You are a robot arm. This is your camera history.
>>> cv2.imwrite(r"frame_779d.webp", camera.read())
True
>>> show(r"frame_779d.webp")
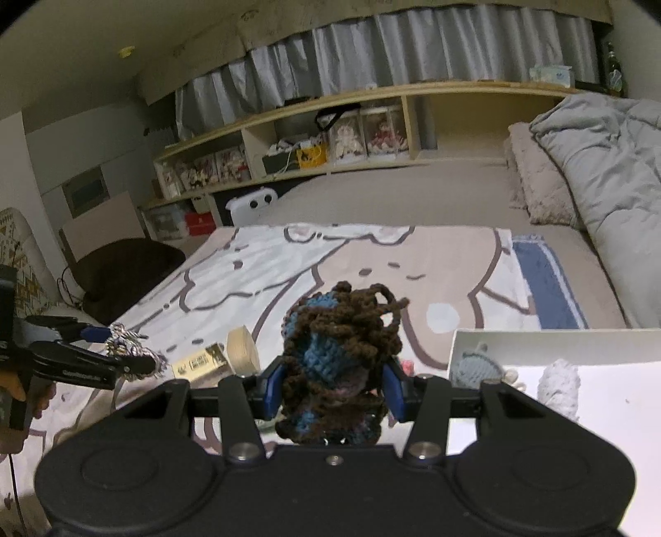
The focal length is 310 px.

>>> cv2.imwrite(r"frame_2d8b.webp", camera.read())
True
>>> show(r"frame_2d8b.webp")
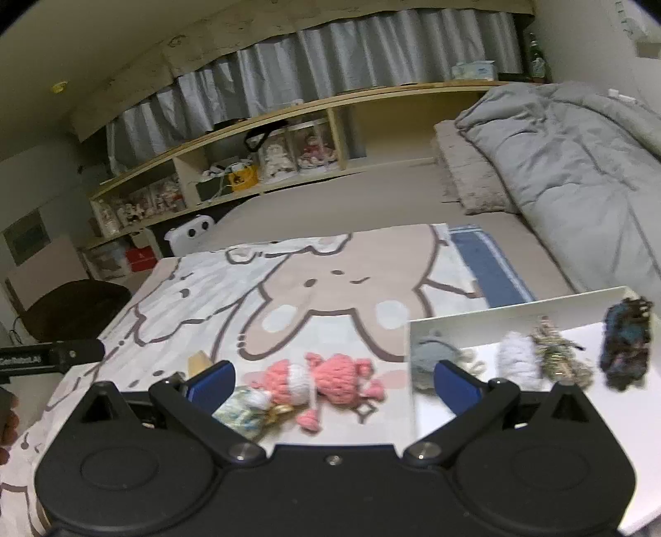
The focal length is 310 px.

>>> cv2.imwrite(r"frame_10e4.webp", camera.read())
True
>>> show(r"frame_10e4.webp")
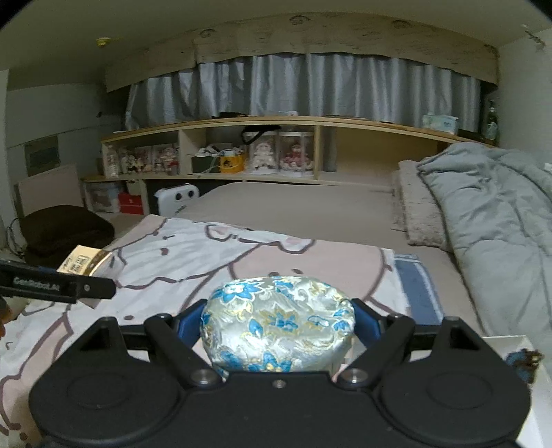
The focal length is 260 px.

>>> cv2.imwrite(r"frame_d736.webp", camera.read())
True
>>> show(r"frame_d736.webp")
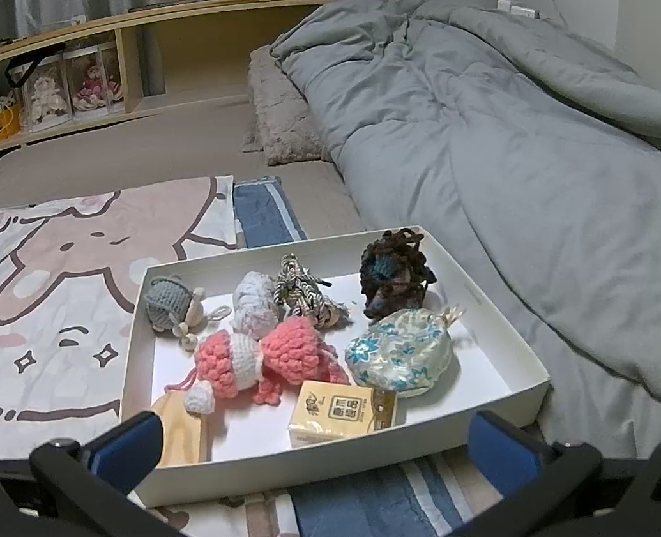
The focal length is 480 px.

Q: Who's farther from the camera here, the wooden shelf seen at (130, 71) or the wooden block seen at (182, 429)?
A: the wooden shelf
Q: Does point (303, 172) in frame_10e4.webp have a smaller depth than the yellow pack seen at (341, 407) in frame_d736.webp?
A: no
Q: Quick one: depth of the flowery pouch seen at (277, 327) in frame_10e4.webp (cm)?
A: 10.1 centimeters
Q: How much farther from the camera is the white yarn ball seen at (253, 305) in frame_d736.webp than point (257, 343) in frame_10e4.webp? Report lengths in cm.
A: 33.8 centimeters
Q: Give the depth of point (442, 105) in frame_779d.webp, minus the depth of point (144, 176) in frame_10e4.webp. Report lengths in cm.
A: -27.2 centimeters
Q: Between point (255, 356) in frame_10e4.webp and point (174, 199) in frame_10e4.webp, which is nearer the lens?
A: point (255, 356) in frame_10e4.webp
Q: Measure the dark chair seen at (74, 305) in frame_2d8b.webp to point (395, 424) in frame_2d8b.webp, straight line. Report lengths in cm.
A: 125.8 centimeters
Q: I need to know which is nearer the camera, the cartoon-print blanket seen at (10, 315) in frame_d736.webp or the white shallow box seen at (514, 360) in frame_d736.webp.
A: the white shallow box
